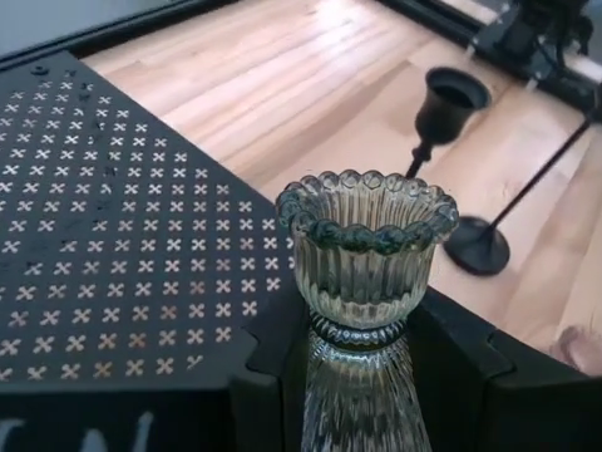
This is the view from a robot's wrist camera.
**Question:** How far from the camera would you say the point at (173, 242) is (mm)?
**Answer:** around 197 mm

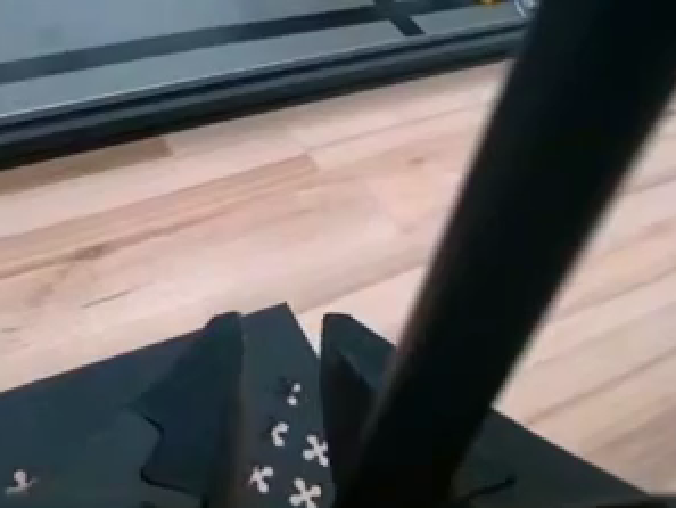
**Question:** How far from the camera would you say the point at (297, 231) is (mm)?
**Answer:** around 396 mm

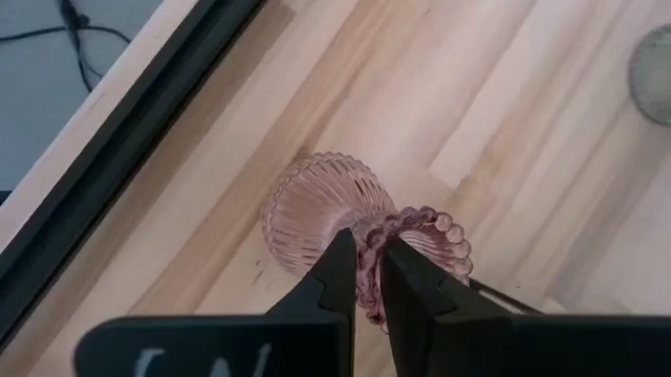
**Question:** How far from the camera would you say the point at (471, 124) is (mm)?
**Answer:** around 209 mm

